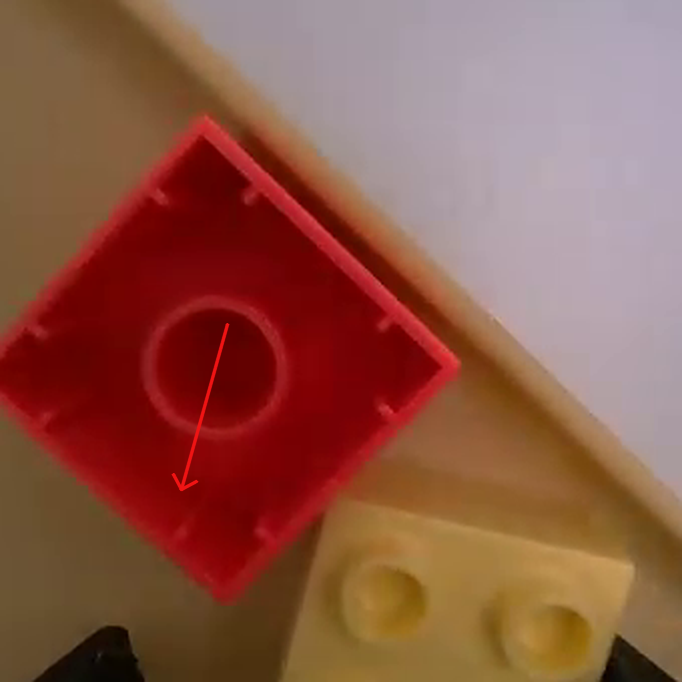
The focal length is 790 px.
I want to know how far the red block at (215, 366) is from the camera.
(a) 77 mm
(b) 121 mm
(a)
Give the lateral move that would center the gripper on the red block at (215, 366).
14 mm left
